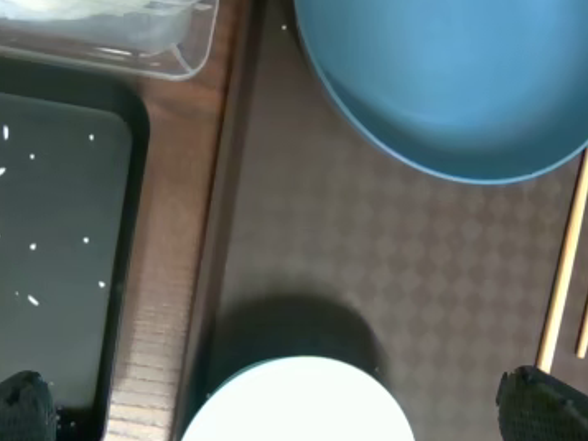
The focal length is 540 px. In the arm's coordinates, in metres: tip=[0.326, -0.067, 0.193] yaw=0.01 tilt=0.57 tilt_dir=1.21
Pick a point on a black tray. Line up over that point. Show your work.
Black tray: pixel (65, 196)
Spot straight below the gripper: (187, 293)
Gap right in the picture ≈ -0.064 m
Gap up in the picture ≈ 0.052 m
Picture right, in the arm's axes = (cos(yaw), sin(yaw)) = (cos(0.01), sin(0.01)) = (1.000, 0.010)
Picture up, in the arm's axes = (-sin(yaw), cos(yaw)) = (-0.010, 1.000)
Move = gap right × picture right + gap up × picture up = -0.064 × (1.000, 0.010) + 0.052 × (-0.010, 1.000) = (-0.065, 0.051) m
New position = tip + move = (0.326, -0.067) + (-0.065, 0.051) = (0.261, -0.016) m
Length of the move = √((-0.065)² + 0.051²) = 0.083 m
Lined up before moving (within 0.02 m)? 0.083 ≥ 0.02, so no
